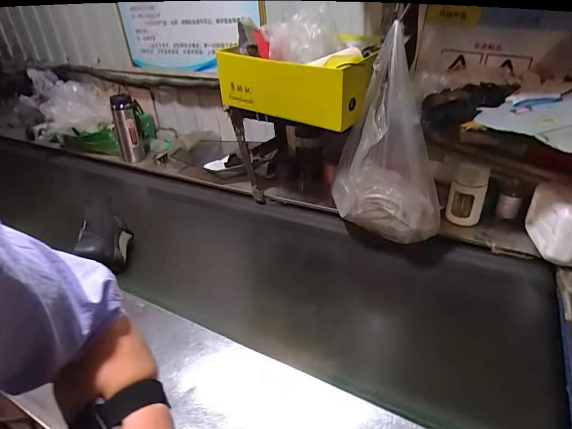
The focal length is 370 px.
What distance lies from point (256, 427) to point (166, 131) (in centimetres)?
119.0

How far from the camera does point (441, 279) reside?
0.776 meters

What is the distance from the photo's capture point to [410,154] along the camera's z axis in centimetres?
70.2

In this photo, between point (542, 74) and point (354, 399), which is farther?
point (542, 74)

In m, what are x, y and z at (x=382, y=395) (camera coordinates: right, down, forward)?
(0.138, 0.257, 0.529)

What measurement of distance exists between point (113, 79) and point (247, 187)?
733 millimetres

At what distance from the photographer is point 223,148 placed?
133.5 centimetres

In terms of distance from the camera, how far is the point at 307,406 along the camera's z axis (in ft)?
1.587

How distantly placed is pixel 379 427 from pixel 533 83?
2.444 feet

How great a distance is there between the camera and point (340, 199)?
0.883 meters

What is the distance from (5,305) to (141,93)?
4.103 feet

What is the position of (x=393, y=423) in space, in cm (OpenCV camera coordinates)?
(13.3, 25.8, 45.9)

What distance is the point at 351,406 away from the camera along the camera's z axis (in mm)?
477

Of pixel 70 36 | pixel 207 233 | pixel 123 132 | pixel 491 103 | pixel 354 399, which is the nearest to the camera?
pixel 354 399

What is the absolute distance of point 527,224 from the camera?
0.835 meters

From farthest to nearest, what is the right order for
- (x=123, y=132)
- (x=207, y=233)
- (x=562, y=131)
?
(x=123, y=132), (x=207, y=233), (x=562, y=131)

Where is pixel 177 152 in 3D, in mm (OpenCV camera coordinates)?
(-350, -199, 1192)

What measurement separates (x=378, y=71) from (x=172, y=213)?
760 mm

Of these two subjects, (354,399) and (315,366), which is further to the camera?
(315,366)

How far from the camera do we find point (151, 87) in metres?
1.268

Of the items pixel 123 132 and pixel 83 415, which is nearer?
pixel 83 415

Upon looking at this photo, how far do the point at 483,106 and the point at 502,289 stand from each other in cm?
36.3

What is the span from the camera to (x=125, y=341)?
1.080ft
